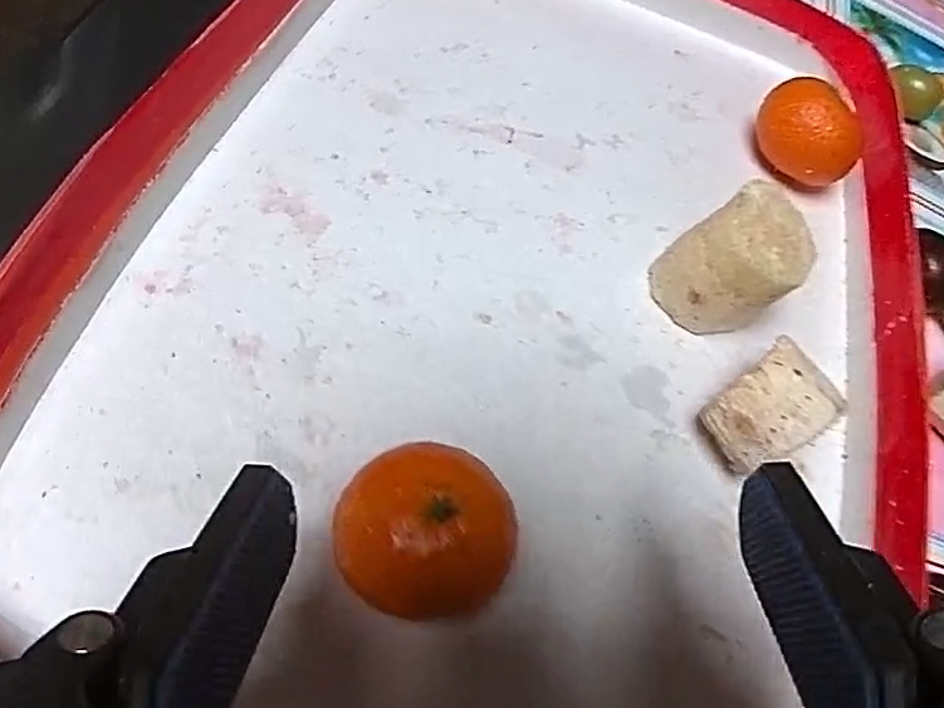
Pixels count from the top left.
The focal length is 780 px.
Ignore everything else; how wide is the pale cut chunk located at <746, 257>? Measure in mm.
27 mm.
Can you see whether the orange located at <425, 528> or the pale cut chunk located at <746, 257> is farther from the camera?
The pale cut chunk.
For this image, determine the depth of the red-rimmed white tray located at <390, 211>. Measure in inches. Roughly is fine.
8 in.
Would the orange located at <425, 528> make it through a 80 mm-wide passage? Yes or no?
Yes.
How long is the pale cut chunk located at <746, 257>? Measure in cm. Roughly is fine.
4 cm.
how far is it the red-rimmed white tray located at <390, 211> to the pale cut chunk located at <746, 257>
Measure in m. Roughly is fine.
0.09 m.
